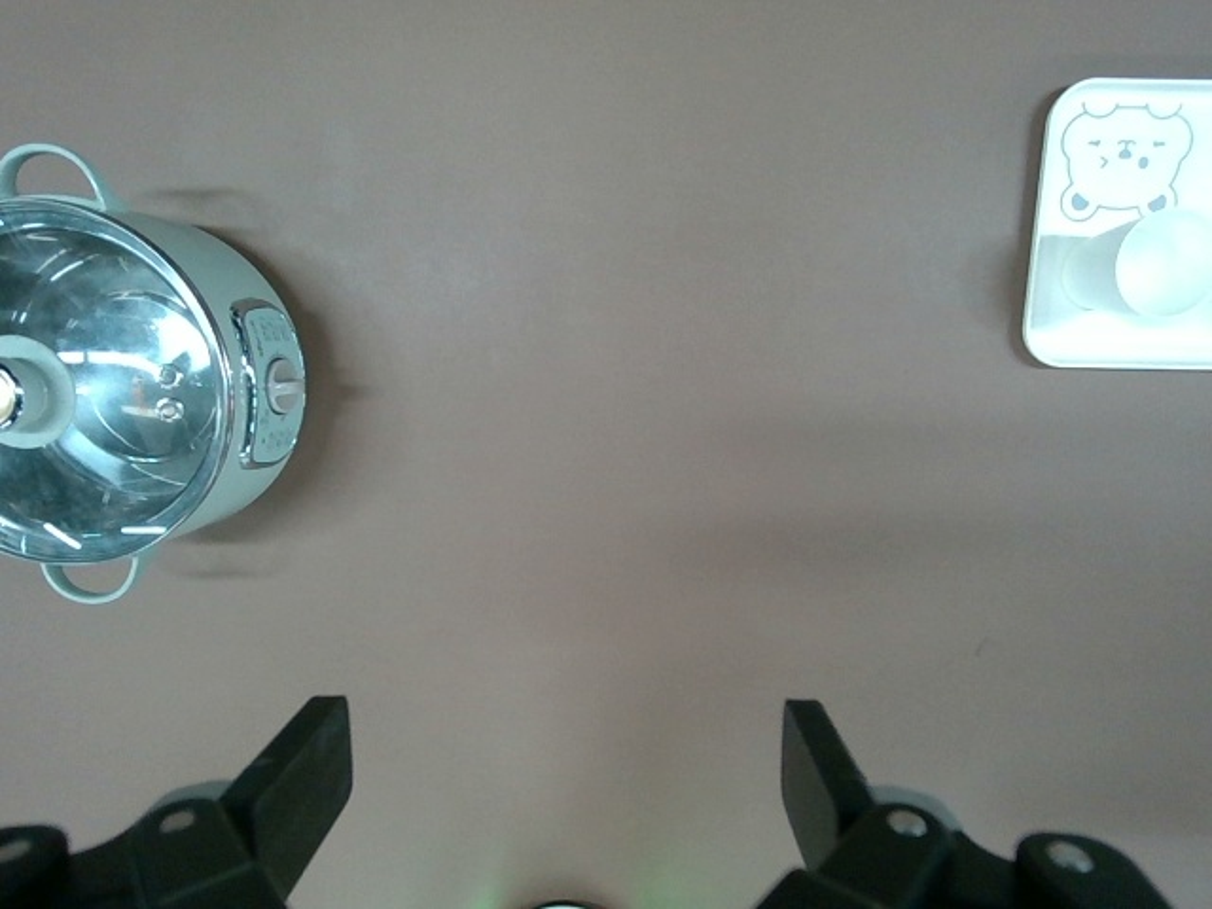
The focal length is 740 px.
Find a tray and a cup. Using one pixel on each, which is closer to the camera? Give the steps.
Tray: at (1059, 313), depth ≈ 59.6 cm
Cup: at (1158, 266), depth ≈ 50.9 cm
Comparison: 50.9 < 59.6
Closer: cup
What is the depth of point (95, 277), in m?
0.54
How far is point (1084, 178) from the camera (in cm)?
57.9
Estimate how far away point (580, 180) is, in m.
0.59
